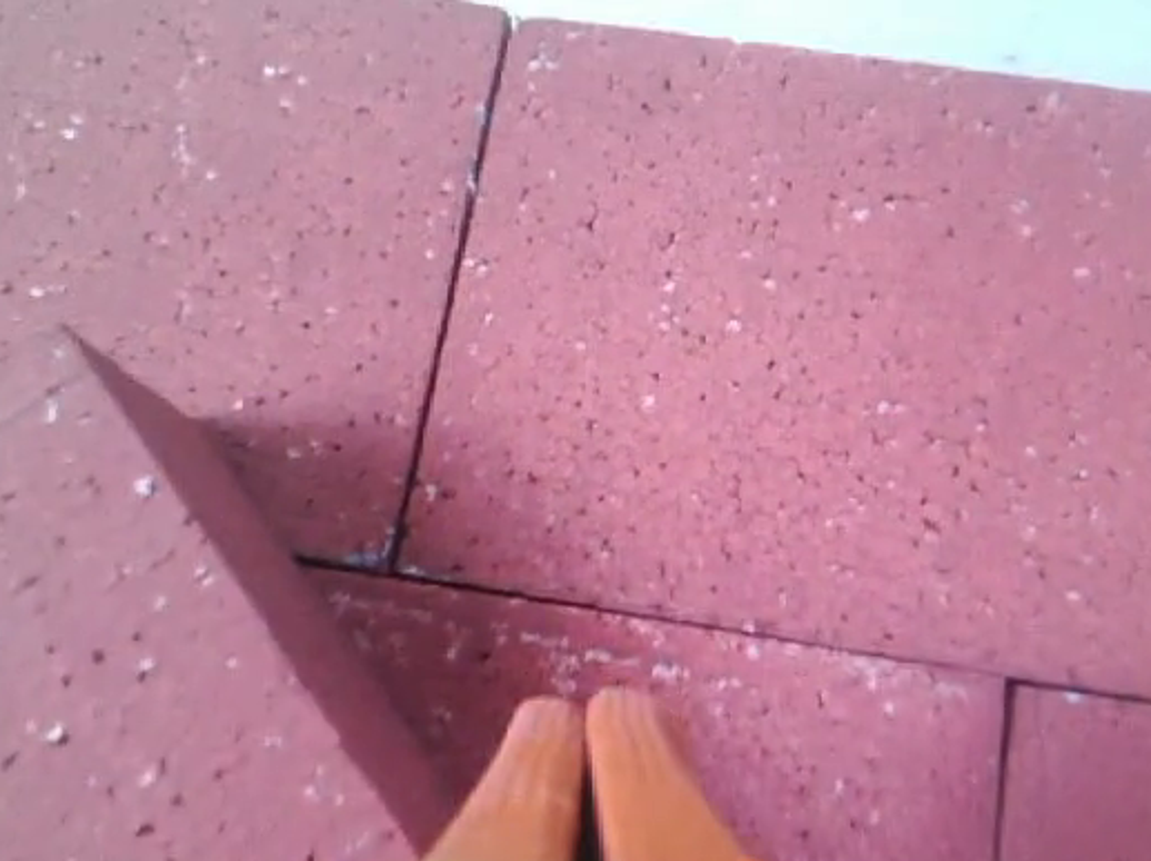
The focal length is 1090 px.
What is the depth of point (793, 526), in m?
0.199
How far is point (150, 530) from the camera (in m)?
0.151
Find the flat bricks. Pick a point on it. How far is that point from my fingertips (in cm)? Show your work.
Where the fingertips would meet: pixel (590, 778), depth ≈ 12.0 cm
Flat bricks: pixel (889, 379), depth ≈ 20.5 cm
Forward = object depth - fingertip depth = 20.5 - 12.0 = 8.5 cm
Right of the fingertips ≈ 5.5 cm
Down from the fingertips ≈ -5.2 cm
Total distance = √(forward² + right² + down²) = √(8.5² + 5.5² + (-5.2)²) = 11.4 cm
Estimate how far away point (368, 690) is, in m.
0.186
